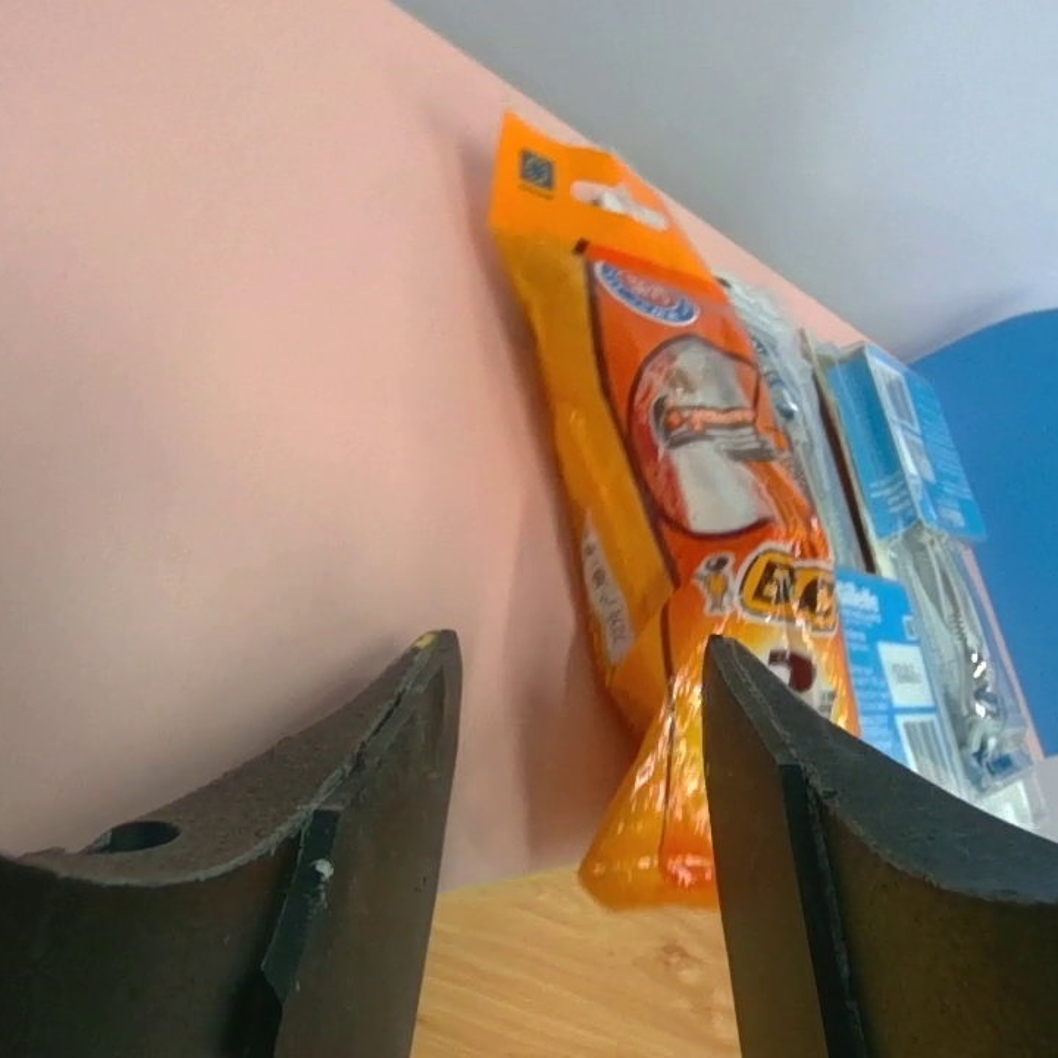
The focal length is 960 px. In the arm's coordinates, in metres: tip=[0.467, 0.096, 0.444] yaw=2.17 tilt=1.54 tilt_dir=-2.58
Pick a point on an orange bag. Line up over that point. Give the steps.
Orange bag: at (679, 441)
Where the gripper would land: (465, 710)
Gap right in the image ~ 0.020 m
Gap up in the image ~ 0.056 m
Image right, in the arm's axes = (cos(yaw), sin(yaw)) = (cos(2.17), sin(2.17)) = (-0.564, 0.826)
Image up, in the arm's axes = (-sin(yaw), cos(yaw)) = (-0.826, -0.564)
Move = gap right * image right + gap up * image up = 0.020 * (-0.564, 0.826) + 0.056 * (-0.826, -0.564) = (-0.058, -0.015) m
Goal = tip + move = (0.467, 0.096) + (-0.058, -0.015) = (0.409, 0.081) m
Length of the move = sqrt((-0.058)**2 + (-0.015)**2) = 0.060 m
Already lined up (within 0.02 m)? 0.060 >= 0.02, so no
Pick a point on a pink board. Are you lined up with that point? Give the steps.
Pink board: at (74, 331)
Where the gripper would land: (465, 710)
Gap right in the image ~ -0.079 m
Gap up in the image ~ 0.028 m
Image right, in the arm's axes = (cos(yaw), sin(yaw)) = (cos(2.17), sin(2.17)) = (-0.564, 0.826)
Image up, in the arm's axes = (-sin(yaw), cos(yaw)) = (-0.826, -0.564)
Move = gap right * image right + gap up * image up = -0.079 * (-0.564, 0.826) + 0.028 * (-0.826, -0.564) = (0.021, -0.081) m
Goal = tip + move = (0.467, 0.096) + (0.021, -0.081) = (0.488, 0.015) m
Length of the move = sqrt(0.021**2 + (-0.081)**2) = 0.084 m
Lined up (within 0.02 m)? 0.084 >= 0.02, so no
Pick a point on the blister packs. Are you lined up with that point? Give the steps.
Blister packs: at (933, 595)
Where the gripper would land: (465, 710)
Gap right in the image ~ 0.202 m
Gap up in the image ~ 0.118 m
Image right, in the arm's axes = (cos(yaw), sin(yaw)) = (cos(2.17), sin(2.17)) = (-0.564, 0.826)
Image up, in the arm's axes = (-sin(yaw), cos(yaw)) = (-0.826, -0.564)
Move = gap right * image right + gap up * image up = 0.202 * (-0.564, 0.826) + 0.118 * (-0.826, -0.564) = (-0.211, 0.100) m
Goal = tip + move = (0.467, 0.096) + (-0.211, 0.100) = (0.256, 0.196) m
Length of the move = sqrt((-0.211)**2 + 0.100**2) = 0.233 m
Lined up (within 0.02 m)? 0.233 >= 0.02, so no
